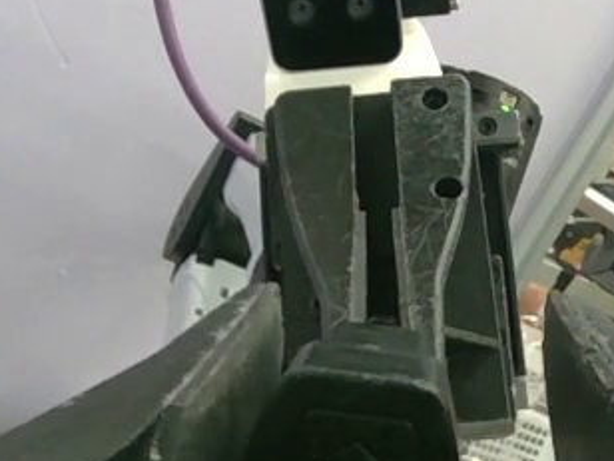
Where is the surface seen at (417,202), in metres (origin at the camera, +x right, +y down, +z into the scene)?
(0.029, -0.007, 0.217)

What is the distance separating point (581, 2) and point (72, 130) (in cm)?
44.1

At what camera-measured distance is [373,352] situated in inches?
4.57

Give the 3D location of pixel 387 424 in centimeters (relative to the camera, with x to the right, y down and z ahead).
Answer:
(1.0, 2.4, 10.6)

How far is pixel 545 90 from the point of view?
74.3cm

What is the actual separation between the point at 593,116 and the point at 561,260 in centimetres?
23.8

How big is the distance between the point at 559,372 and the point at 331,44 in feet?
0.547

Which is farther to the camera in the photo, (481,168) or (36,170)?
(36,170)

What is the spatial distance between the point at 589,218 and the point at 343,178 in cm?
74.2

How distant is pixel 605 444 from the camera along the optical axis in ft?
0.322

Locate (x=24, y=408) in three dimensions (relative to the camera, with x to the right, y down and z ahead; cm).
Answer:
(-24.6, 15.7, 81.1)

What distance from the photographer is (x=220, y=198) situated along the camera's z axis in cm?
61.0

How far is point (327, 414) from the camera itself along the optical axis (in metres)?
0.108

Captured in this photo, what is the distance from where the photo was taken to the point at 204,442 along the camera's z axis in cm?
10.4

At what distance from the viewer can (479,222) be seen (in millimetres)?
236

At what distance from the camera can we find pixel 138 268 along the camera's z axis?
2.538 ft

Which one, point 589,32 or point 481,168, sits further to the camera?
point 589,32

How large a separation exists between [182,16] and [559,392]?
623mm

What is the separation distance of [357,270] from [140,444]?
0.400 ft

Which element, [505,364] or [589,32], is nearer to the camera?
[505,364]

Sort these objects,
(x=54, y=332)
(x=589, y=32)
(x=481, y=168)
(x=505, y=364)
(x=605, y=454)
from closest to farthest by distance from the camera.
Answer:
(x=605, y=454) < (x=505, y=364) < (x=481, y=168) < (x=589, y=32) < (x=54, y=332)

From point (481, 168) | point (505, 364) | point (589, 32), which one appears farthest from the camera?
point (589, 32)

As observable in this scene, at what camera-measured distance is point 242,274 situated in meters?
0.615
